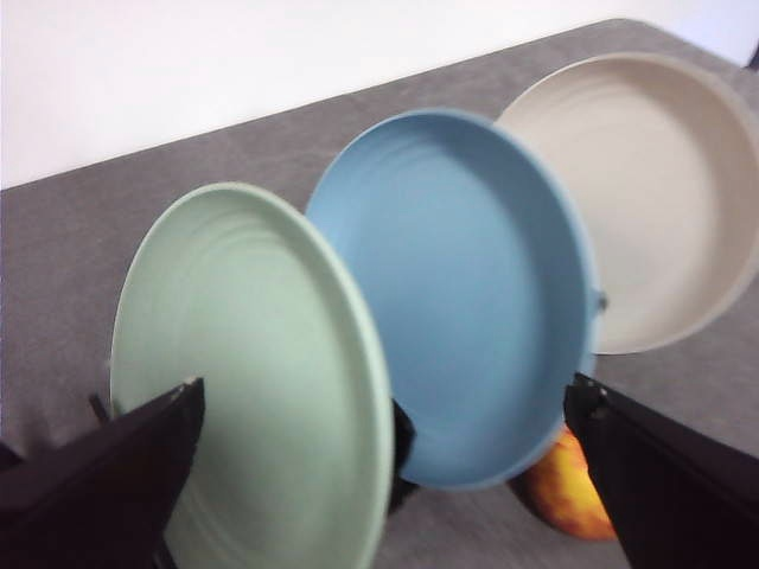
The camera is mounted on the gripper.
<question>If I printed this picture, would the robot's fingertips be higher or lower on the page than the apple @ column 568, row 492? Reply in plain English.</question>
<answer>The robot's fingertips are higher in the picture.</answer>
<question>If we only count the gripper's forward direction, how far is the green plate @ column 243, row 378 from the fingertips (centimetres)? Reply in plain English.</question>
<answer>In the pointing direction, the distance still to close between the jaws and the green plate @ column 243, row 378 is 10.8 cm.</answer>
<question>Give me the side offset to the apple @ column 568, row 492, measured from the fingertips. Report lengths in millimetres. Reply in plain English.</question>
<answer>To line the gripper up with the apple @ column 568, row 492, it needs to move 96 mm right.</answer>
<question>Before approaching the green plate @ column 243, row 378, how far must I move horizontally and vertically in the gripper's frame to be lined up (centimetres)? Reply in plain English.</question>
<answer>To line the gripper up with the green plate @ column 243, row 378 in its own frame, it should move 6.8 cm left and 5.9 cm down.</answer>
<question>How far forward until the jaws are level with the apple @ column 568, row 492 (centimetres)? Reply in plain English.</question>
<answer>Along the gripper's pointing direction, the apple @ column 568, row 492 lies ahead of the fingertips by 11.6 cm.</answer>
